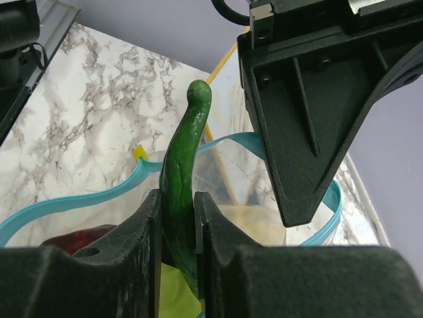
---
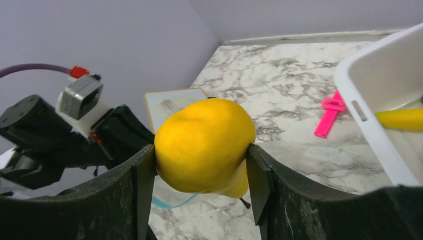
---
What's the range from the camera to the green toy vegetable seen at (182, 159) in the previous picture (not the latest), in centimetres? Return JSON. {"estimate_cm": 12.4}
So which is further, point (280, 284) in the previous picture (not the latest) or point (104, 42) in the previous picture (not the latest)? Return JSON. {"estimate": "point (104, 42) in the previous picture (not the latest)"}
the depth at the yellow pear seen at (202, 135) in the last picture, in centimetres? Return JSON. {"estimate_cm": 12.3}
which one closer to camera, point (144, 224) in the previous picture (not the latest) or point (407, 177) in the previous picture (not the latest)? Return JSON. {"estimate": "point (144, 224) in the previous picture (not the latest)"}
